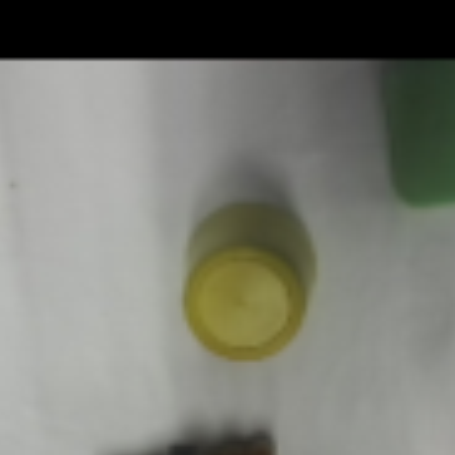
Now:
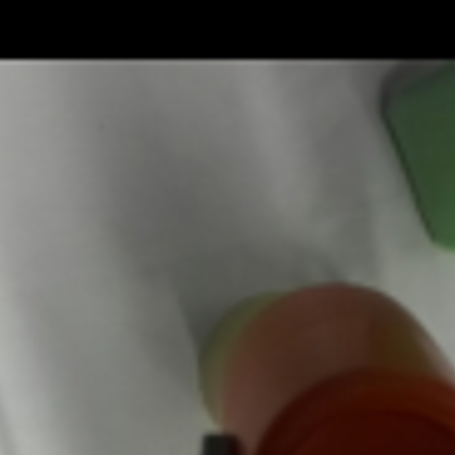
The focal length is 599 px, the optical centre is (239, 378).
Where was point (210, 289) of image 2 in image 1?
[209, 189]
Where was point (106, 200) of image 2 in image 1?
[143, 96]
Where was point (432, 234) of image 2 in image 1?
[395, 188]
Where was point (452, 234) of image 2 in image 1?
[410, 193]
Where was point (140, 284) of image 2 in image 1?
[156, 172]
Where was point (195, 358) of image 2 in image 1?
[186, 241]
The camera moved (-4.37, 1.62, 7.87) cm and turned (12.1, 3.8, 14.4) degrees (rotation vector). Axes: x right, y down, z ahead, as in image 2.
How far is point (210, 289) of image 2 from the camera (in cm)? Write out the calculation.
Same point in image 1: (209, 189)
Lens distortion: small
Without the rotation = (209, 189) rotated by (-12.1, -3.8, -14.4) degrees = (142, 337)
Disparity in x = 142 - 210 = -68 px
Pixels from centre = 142 - 239 = -97 px
Depth = (focal length × move right - pixels from centre × move ahead) / disparity = (599 × (-4.37) - (-97) × 7.87) / (-68) = (-2617.63 - (-763.39)) / (-68) = -1854.24 / (-68) = 27.3 cm
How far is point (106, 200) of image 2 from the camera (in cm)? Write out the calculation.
Same point in image 1: (143, 96)
Lens distortion: small
Without the rotation = (143, 96) rotated by (-12.1, -3.8, -14.4) degrees = (61, 269)
Disparity in y = 269 - 200 = 69 px
Pixels from centre = 269 - 378 = -109 px
Depth = (focal length × move down - pixels from centre × move ahead) / disparity = (599 × 1.62 - (-109) × 7.87) / 69 = (970.38 - (-857.83)) / 69 = 1828.21 / 69 = 26.5 cm
